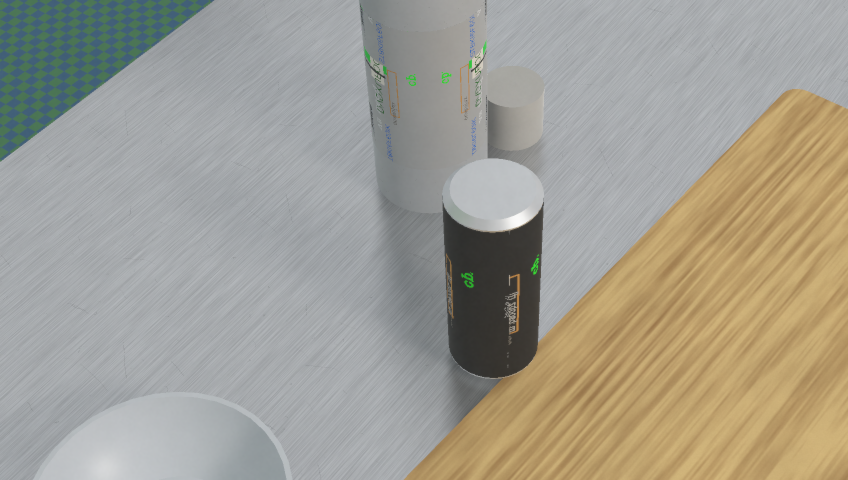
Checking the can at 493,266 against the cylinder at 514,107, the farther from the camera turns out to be the cylinder.
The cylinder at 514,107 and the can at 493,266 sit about 20.8 cm from each other.
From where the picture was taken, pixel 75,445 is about 66.8 cm away.
